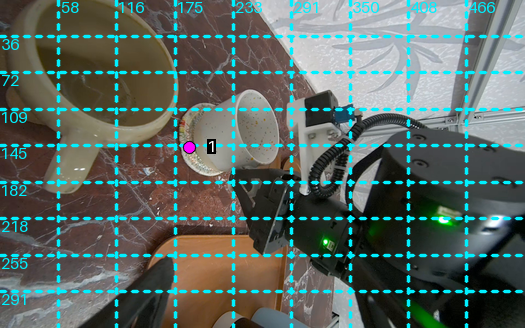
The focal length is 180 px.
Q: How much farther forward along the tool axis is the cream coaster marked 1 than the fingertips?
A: 185mm.
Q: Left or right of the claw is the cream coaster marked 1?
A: Left.
